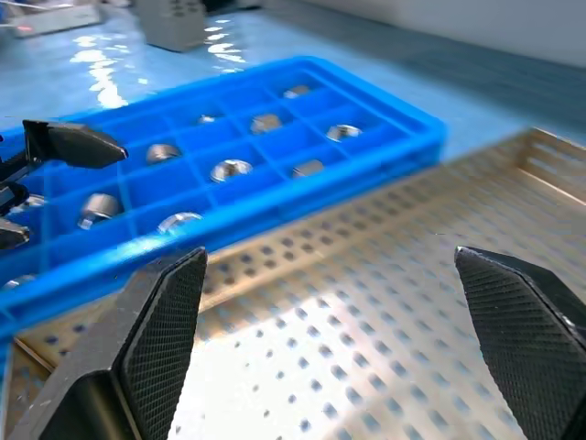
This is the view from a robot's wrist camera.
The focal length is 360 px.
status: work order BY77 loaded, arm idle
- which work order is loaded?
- Work order BY77 is loaded.
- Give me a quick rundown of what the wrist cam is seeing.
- The gripper's two dark ridged fingers are over a perforated metal tray. Behind it is a blue divided tray with small shiny metal parts in its compartments, and another dark gripper-like part reaches in from the left. The tray sits on a glossy light blue surface with some blurry items in the background.
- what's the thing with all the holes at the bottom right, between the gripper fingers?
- a perforated metal tray
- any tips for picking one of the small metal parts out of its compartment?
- Come straight down into the compartment and grip the part gently by its sides, keeping the fingers clear of the divider walls.
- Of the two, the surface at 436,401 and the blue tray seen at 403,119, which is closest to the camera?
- The surface at 436,401.
